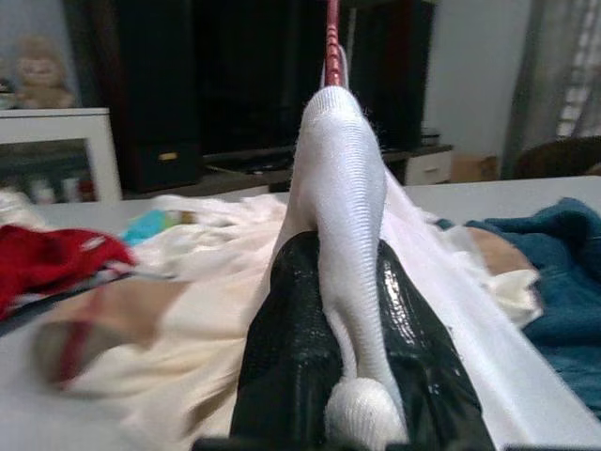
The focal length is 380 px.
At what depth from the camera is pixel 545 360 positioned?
0.26 metres

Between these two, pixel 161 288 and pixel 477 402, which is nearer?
pixel 477 402

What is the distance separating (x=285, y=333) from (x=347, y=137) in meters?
0.04

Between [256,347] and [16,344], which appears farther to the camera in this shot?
[16,344]

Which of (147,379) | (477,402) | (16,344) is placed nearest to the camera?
(477,402)

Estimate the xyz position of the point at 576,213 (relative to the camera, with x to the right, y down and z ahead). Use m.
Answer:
(0.318, -0.014, 0.445)

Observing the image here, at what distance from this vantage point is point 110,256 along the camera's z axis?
438 mm

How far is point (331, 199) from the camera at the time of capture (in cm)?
6.8

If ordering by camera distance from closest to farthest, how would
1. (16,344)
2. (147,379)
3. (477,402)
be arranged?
(477,402)
(147,379)
(16,344)

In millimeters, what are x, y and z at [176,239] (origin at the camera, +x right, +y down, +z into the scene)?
(-166, 18, 495)

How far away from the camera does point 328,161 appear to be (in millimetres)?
72

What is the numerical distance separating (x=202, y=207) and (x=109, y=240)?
0.14 metres

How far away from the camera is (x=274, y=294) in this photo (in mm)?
70

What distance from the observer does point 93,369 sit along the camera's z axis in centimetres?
26.4

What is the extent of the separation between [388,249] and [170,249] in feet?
1.43

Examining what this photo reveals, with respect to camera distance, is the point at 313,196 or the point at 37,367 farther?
the point at 37,367

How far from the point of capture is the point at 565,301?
333mm

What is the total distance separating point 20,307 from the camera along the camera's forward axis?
1.252 feet

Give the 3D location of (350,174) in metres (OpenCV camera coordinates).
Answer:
(0.008, -0.009, 0.069)

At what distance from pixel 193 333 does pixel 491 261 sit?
285 millimetres

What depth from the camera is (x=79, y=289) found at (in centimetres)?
41.1

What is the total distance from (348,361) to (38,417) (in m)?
0.28
